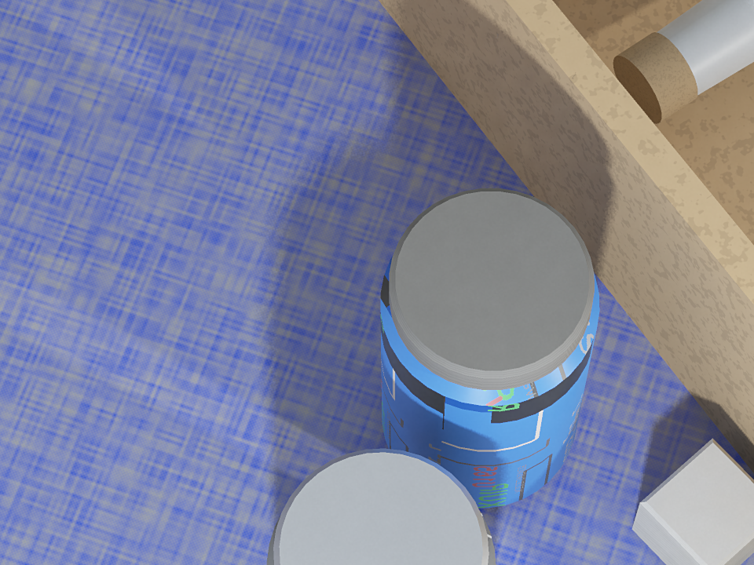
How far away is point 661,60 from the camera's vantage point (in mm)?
965

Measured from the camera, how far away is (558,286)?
33.10 inches

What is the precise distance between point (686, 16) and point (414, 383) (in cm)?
20.7

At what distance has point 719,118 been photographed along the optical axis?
101.5cm

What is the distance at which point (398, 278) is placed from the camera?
84.2 centimetres

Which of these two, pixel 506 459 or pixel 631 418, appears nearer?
pixel 506 459

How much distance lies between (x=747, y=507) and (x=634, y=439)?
63 millimetres

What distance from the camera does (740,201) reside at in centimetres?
100.2

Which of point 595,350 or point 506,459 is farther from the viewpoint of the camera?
point 595,350

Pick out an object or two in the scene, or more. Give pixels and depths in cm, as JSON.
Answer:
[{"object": "jar", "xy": [488, 340], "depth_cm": 83.4}]

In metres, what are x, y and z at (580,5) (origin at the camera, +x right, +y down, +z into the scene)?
(0.081, -0.110, 1.034)

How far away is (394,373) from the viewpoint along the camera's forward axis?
873 millimetres

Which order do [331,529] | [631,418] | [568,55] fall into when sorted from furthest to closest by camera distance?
[631,418]
[568,55]
[331,529]

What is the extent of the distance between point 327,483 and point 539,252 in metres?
0.102

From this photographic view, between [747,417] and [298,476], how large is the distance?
16.7 cm

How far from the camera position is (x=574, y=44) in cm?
89.6

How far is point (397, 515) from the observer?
0.839 meters

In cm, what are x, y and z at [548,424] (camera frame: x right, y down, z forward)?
(5.8, 4.8, 88.4)
